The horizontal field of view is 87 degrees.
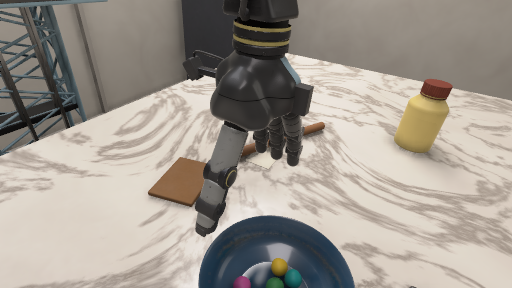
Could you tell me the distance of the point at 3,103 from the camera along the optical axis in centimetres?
153.4

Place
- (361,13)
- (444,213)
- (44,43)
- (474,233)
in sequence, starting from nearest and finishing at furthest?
(474,233) → (444,213) → (44,43) → (361,13)

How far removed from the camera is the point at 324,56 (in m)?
2.971

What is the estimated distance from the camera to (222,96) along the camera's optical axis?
0.274 m

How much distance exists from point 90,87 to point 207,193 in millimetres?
2041

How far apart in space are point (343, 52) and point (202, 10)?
1.493 meters

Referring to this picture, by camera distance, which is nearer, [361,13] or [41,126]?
[41,126]

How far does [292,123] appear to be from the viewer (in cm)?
35.6

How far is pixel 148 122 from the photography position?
2.397 feet

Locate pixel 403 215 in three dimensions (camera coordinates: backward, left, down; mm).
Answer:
(-510, -276, 134)

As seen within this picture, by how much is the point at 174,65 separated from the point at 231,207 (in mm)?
2381

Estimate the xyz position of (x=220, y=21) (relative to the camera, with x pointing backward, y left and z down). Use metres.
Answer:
(-2.215, 0.288, -0.994)

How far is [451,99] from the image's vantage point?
40.45 inches

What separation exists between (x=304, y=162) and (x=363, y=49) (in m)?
2.539

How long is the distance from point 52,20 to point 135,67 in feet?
4.277

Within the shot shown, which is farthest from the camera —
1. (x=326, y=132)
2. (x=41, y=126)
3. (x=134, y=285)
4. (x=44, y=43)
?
(x=41, y=126)

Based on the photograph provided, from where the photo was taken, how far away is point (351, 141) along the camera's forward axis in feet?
2.365

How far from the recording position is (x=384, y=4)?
8.194 feet

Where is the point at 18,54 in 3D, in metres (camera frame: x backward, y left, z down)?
(-0.906, 0.788, -0.297)

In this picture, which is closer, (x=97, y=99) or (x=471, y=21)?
(x=97, y=99)

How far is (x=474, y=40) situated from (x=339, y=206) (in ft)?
8.695

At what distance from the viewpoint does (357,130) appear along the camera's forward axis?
30.46 inches

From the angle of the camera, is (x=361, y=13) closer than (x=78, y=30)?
No
